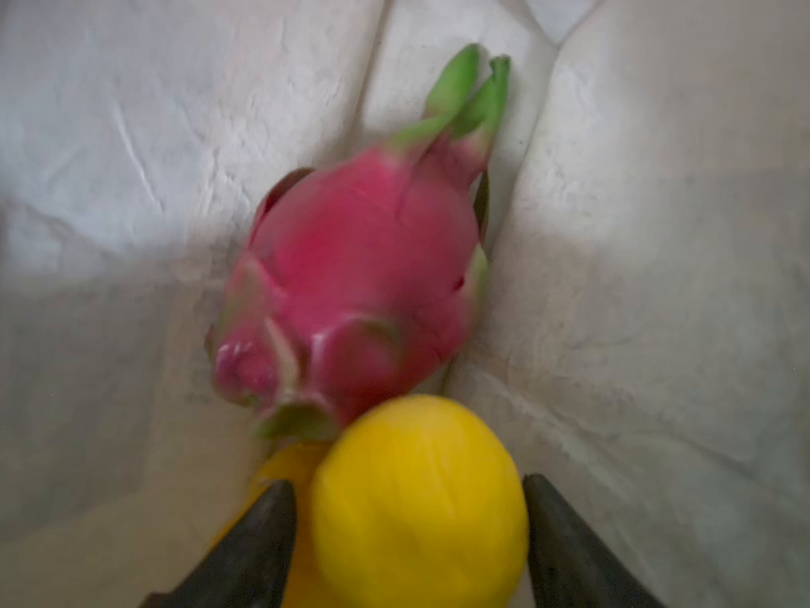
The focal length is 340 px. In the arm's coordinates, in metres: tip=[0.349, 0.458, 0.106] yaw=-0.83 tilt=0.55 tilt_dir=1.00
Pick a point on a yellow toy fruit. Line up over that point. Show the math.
Yellow toy fruit: pixel (423, 526)
Going straight down, the gripper lands at: (405, 494)
Gap right in the image: about 0.007 m
Gap up in the image: about 0.003 m
Image right, in the arm's axes = (cos(yaw), sin(yaw)) = (cos(-0.83), sin(-0.83)) = (0.675, -0.738)
Image up, in the arm's axes = (-sin(yaw), cos(yaw)) = (0.738, 0.675)
Move = gap right * image right + gap up * image up = 0.007 * (0.675, -0.738) + 0.003 * (0.738, 0.675) = (0.007, -0.003) m
New position = tip + move = (0.349, 0.458) + (0.007, -0.003) = (0.356, 0.455) m
Distance to move = sqrt(0.007^2 + (-0.003)^2) = 0.008 m
Lined up already (within 0.02 m)? 0.008 < 0.02, so yes
